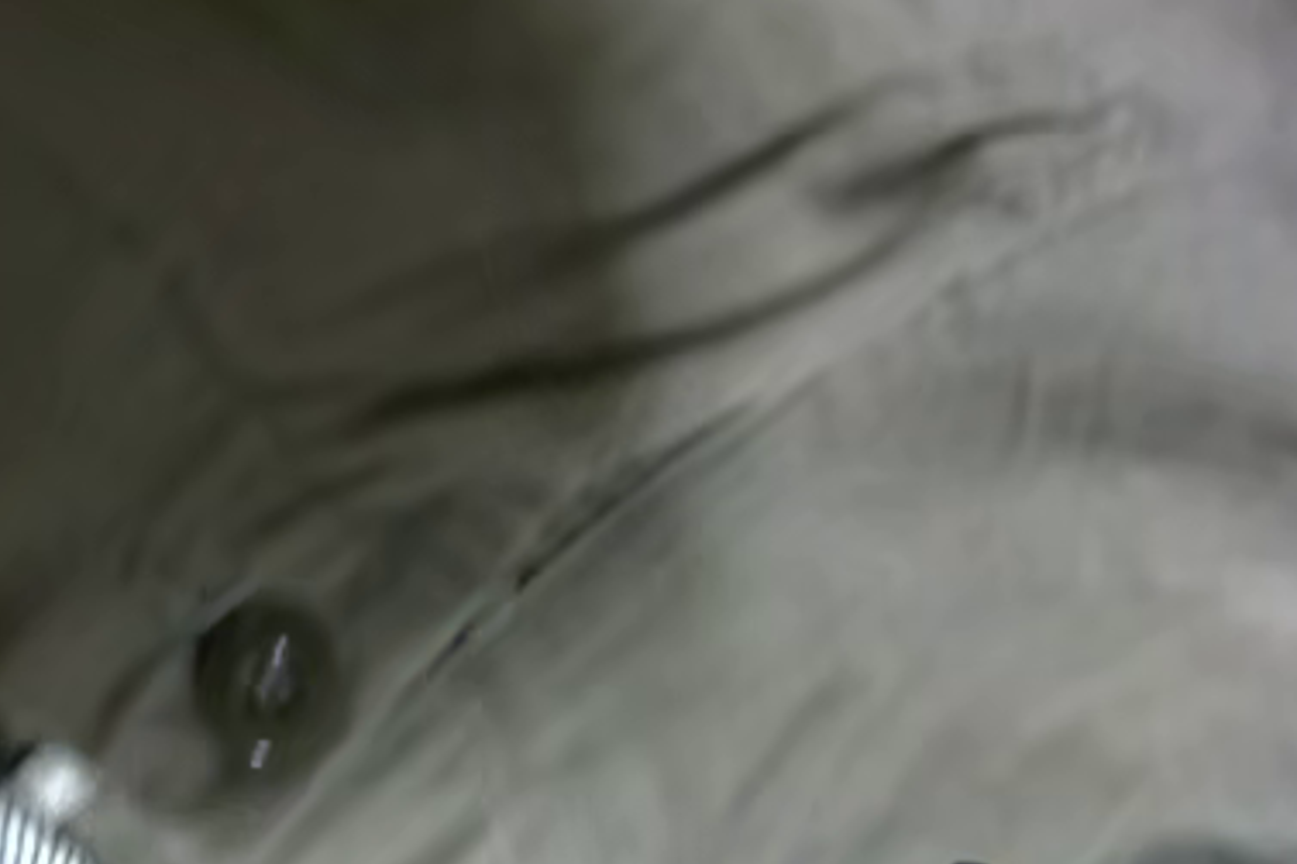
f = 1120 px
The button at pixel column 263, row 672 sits 0.13 m from the camera.
